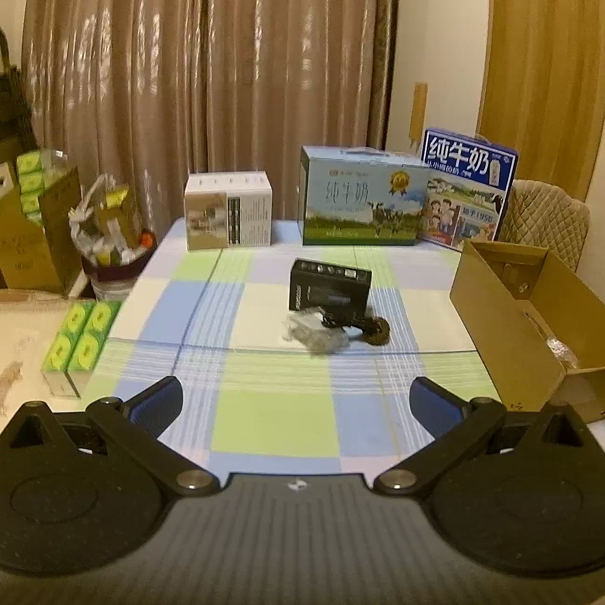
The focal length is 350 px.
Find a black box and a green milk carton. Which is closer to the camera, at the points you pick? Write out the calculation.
Black box: pixel (338, 288), depth ≈ 54.5 cm
Green milk carton: pixel (56, 362), depth ≈ 66.3 cm
Compare the depths: 54.5 < 66.3
Closer to the camera: black box
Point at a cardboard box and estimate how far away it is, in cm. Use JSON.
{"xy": [506, 297], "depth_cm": 43.8}
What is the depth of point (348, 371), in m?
0.485
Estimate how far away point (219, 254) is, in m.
0.730
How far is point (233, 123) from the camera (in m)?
1.485
